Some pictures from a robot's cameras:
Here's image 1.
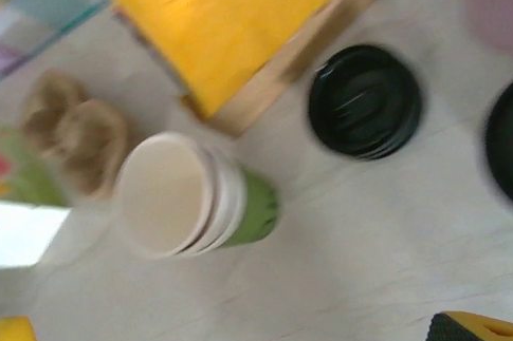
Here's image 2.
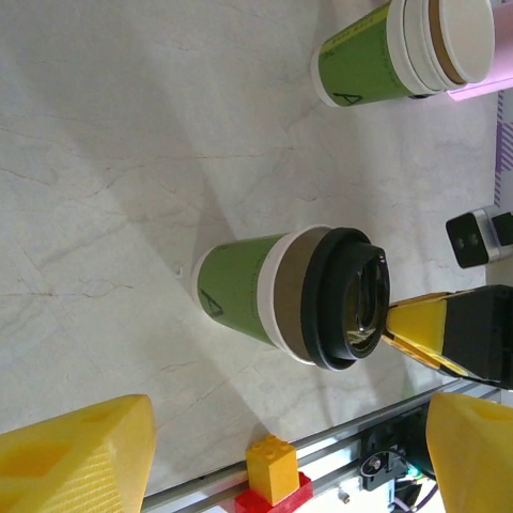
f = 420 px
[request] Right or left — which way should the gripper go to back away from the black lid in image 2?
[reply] Left
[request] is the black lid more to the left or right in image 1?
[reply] Right
